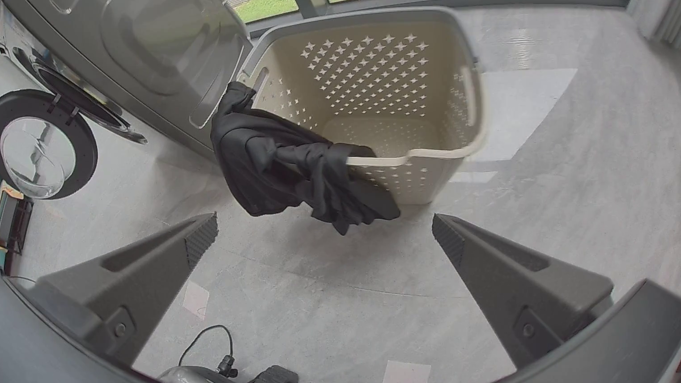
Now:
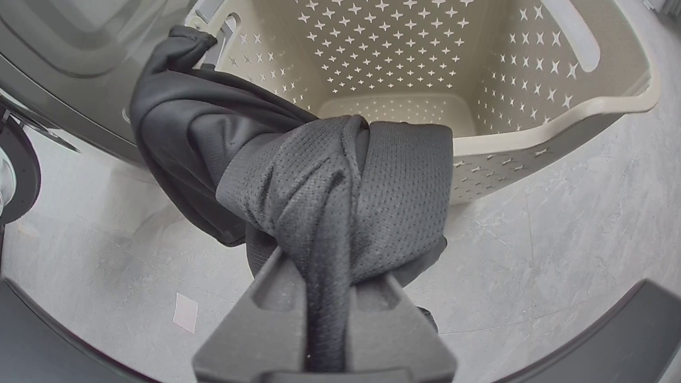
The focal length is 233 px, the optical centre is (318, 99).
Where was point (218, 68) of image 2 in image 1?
[255, 104]
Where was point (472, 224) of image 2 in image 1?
[426, 216]
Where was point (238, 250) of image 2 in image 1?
[258, 222]
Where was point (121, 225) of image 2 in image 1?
[162, 204]
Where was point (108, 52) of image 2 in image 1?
[181, 81]
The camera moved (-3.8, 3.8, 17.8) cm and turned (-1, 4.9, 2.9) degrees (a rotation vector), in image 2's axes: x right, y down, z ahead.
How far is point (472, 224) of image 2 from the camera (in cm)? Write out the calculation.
Same point in image 1: (426, 216)
Lens distortion: too large to triangulate
Depth by eye ≈ 31.9 cm
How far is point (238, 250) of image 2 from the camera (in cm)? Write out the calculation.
Same point in image 1: (258, 222)
Lens distortion: too large to triangulate
Depth by eye ≈ 41.0 cm
